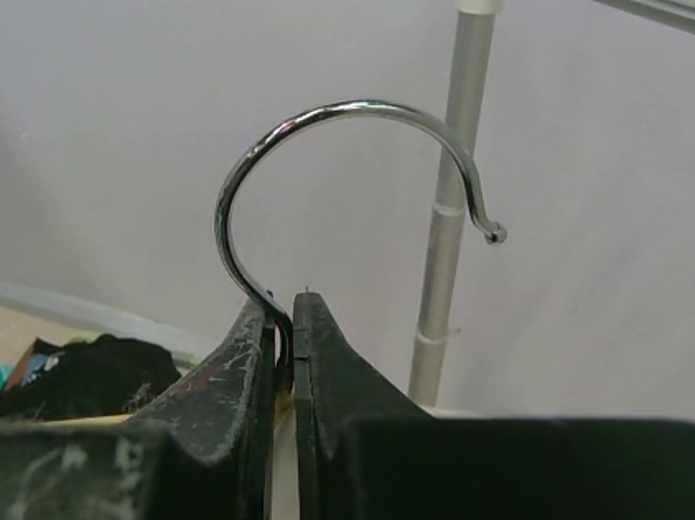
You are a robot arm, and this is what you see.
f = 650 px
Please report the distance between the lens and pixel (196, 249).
Approximately 727 mm.
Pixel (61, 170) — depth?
Estimated at 707 mm.
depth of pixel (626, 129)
Approximately 510 mm.
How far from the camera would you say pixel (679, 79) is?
It's roughly 476 mm from the lens.
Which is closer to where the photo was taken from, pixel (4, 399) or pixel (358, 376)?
Pretty sure it's pixel (358, 376).
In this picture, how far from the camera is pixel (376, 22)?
About 510 mm.
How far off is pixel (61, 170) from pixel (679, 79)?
I get 613 mm.
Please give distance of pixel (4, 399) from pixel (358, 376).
I'd say 502 mm.
